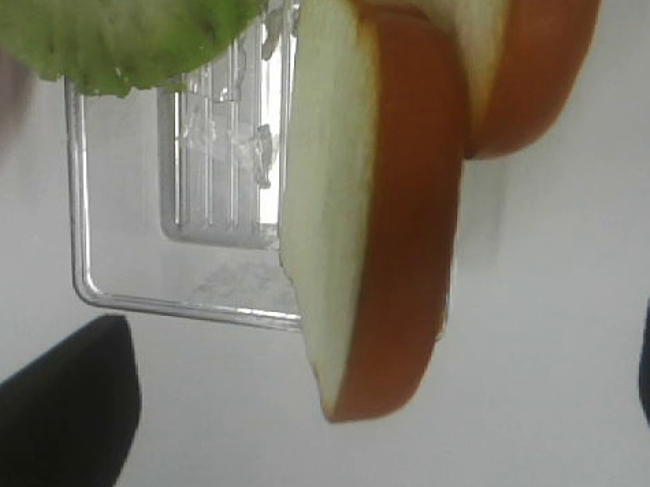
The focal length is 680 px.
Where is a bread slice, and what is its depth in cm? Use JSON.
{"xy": [378, 132], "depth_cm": 13.9}
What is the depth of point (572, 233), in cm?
26.6
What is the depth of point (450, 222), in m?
0.15
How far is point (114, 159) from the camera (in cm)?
29.1
